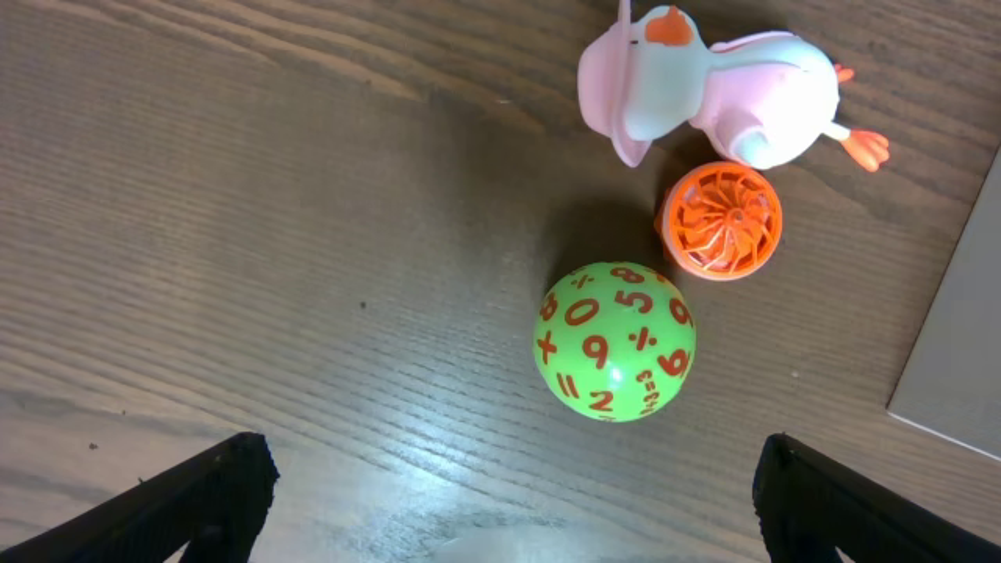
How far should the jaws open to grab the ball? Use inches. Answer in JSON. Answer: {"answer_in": 2.4}
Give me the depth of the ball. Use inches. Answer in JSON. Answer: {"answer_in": 7.2}
